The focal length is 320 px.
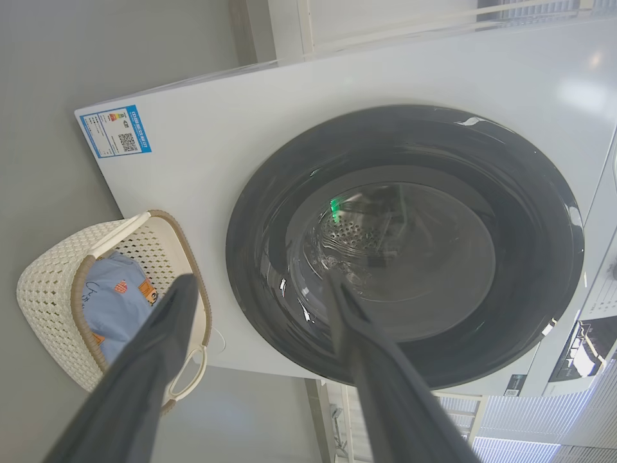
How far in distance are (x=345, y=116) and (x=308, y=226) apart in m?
0.180

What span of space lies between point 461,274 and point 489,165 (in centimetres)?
19.6

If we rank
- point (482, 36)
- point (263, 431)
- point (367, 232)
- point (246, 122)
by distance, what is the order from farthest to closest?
point (263, 431) → point (367, 232) → point (246, 122) → point (482, 36)

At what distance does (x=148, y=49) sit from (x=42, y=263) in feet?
1.589

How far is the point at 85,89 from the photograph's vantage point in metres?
0.464

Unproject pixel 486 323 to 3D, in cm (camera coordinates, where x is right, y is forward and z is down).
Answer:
(26.2, 51.0, 13.7)

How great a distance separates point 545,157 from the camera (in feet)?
1.208

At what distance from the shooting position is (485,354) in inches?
20.21

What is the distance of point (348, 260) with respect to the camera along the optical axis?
0.559 m

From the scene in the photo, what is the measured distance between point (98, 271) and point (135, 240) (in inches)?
3.90

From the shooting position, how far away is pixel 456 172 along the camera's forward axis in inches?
15.44

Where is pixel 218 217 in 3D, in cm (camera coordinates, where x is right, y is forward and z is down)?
(-13.9, 48.2, -2.1)

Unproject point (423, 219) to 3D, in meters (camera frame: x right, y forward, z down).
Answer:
(0.165, 0.487, -0.017)

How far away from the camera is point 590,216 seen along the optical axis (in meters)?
0.416

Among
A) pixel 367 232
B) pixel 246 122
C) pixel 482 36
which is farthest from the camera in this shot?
pixel 367 232

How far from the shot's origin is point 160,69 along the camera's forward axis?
65.1cm

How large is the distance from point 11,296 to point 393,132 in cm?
49.6

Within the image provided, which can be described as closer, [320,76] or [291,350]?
[320,76]

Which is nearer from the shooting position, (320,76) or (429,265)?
(320,76)

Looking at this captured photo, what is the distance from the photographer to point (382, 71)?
0.354 metres

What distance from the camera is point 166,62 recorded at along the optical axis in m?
0.668

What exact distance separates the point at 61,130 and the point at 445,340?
0.671m

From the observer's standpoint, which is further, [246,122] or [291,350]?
[291,350]
